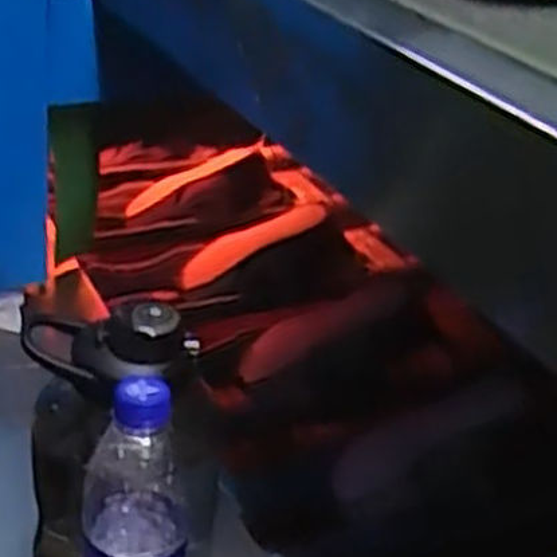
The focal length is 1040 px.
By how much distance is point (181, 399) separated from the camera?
0.633 m

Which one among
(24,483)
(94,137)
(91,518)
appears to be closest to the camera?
(91,518)

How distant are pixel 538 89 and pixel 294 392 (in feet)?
2.044

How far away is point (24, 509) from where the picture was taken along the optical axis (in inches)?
32.91

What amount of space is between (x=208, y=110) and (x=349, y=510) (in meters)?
0.398

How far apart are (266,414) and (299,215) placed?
0.909 feet

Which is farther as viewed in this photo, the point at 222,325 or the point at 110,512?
the point at 222,325

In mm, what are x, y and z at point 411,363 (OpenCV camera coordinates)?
(132, 85, 1065)

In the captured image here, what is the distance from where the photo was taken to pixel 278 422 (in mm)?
1089

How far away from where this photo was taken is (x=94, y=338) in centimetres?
64.1

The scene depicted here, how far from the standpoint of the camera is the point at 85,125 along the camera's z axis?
102.6 centimetres

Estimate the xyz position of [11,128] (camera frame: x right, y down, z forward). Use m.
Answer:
(-0.278, -0.157, 1.058)

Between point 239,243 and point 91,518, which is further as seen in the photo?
point 239,243

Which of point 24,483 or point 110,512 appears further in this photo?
point 24,483

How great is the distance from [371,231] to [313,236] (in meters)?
0.130

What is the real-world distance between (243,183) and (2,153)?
420mm

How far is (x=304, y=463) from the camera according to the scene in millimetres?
944

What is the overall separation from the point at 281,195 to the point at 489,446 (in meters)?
0.631

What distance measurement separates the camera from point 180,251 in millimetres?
1270

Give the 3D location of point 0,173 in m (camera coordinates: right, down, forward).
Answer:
(-0.307, -0.116, 1.124)

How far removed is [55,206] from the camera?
1.177m

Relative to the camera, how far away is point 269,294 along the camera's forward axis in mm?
1230

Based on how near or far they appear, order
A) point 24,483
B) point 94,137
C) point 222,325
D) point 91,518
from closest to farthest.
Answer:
point 91,518
point 24,483
point 94,137
point 222,325
